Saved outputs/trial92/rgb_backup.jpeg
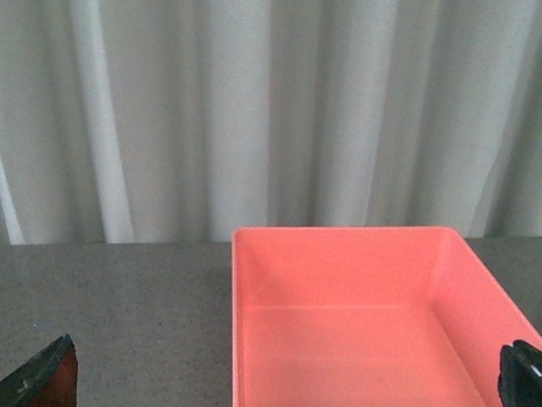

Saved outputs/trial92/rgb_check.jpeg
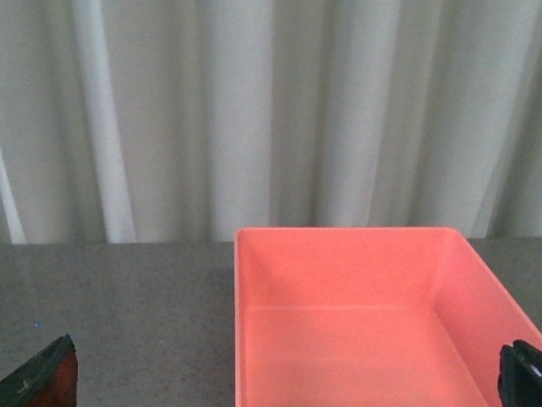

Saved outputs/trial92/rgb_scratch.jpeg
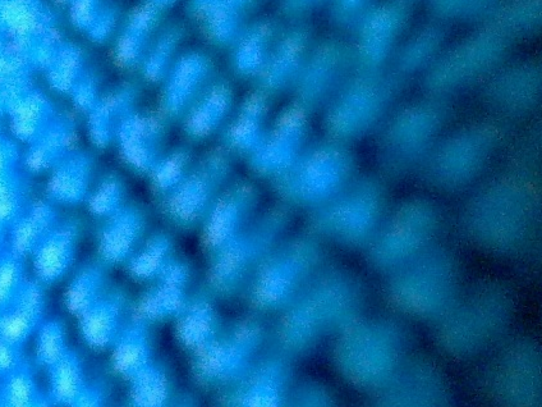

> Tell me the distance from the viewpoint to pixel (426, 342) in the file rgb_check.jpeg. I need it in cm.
53.4 cm.
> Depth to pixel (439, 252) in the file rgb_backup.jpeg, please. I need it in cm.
56.3 cm.
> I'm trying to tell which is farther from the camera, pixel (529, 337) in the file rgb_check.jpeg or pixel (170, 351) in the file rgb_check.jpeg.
Pixel (170, 351) in the file rgb_check.jpeg.
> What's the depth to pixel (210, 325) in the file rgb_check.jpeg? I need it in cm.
55.0 cm.
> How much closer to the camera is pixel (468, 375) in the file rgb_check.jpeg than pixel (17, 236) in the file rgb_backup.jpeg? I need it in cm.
21.2 cm.
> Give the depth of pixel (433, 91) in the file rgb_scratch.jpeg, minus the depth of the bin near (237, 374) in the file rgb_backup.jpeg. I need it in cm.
-32.4 cm.
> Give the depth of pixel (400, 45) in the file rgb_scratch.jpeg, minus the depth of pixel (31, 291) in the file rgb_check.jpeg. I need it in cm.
-57.5 cm.
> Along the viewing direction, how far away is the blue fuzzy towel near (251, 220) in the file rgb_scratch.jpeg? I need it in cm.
2.3 cm.
